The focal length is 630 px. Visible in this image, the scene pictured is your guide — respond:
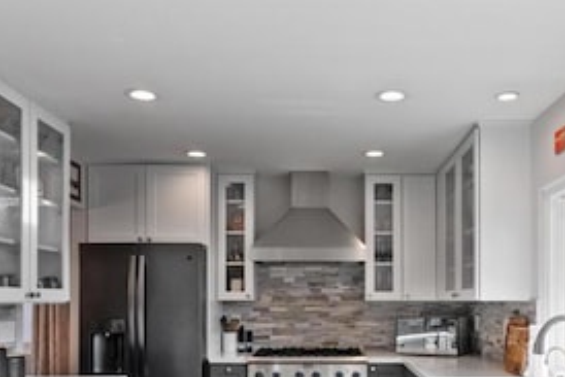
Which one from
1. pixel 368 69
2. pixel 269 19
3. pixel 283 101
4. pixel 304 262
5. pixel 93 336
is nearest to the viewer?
pixel 269 19

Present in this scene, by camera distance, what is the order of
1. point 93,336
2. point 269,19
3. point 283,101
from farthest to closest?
1. point 93,336
2. point 283,101
3. point 269,19

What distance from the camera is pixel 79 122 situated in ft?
12.6

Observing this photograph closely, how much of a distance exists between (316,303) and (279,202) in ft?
2.94

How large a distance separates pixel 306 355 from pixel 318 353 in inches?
4.6

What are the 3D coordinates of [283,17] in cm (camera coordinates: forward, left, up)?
(232, -1, 58)

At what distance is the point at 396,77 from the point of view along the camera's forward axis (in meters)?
2.90

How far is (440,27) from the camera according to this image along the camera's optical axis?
237cm

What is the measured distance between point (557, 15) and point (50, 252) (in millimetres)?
2741

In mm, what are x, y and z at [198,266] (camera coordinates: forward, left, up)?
(4552, 585, -575)

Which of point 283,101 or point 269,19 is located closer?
point 269,19

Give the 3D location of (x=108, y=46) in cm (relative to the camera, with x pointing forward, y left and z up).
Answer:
(267, 67, 54)

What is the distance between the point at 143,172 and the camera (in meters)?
4.82

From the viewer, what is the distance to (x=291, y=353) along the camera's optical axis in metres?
4.84

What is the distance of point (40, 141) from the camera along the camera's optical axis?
355 centimetres

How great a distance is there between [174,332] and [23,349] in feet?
3.37

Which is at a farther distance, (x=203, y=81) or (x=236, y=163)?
(x=236, y=163)

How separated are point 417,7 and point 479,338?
3.27 metres

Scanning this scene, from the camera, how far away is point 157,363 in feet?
14.4

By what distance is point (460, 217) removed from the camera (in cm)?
404

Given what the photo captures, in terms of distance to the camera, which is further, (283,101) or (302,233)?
(302,233)

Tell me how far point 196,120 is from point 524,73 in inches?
70.5

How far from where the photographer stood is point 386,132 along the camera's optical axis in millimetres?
3864
